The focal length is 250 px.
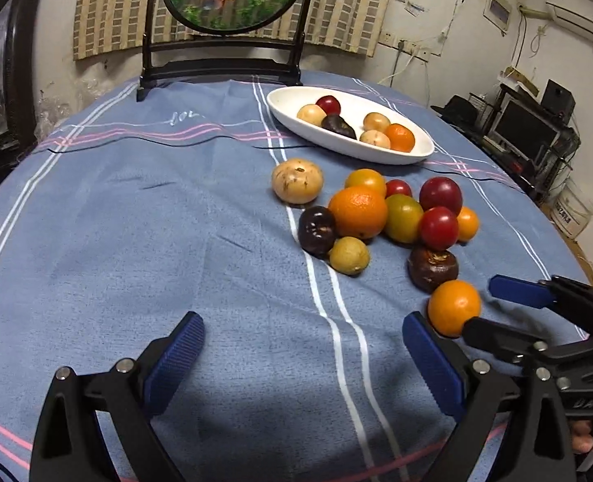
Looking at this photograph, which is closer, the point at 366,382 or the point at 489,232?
the point at 366,382

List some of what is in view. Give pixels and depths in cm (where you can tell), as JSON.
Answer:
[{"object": "monitor", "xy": [525, 128]}, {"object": "round painted screen", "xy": [220, 69], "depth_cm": 44.9}, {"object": "blue striped cloth", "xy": [136, 227], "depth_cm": 16.1}, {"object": "white oval dish", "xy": [290, 100], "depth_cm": 36.6}]

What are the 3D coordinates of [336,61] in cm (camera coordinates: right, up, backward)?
(19.0, 88.1, -100.6)

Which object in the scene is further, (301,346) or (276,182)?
(276,182)

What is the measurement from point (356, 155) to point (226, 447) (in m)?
0.280

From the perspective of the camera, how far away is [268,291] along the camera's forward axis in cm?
14.7

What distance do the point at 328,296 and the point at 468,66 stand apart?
174.4 cm

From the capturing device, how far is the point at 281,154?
272mm

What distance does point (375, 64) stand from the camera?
103.1 cm

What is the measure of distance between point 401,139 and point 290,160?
0.174 meters

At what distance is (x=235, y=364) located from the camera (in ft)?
0.360

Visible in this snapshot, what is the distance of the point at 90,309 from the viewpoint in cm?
11.2

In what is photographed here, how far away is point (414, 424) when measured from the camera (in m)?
0.092

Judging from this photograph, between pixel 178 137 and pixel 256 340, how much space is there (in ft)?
0.830

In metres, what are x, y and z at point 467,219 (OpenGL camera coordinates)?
(0.163, 0.020, -0.202)

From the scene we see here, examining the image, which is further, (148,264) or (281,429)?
(148,264)

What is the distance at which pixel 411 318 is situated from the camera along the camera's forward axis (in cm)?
10.4

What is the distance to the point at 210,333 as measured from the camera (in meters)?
0.118
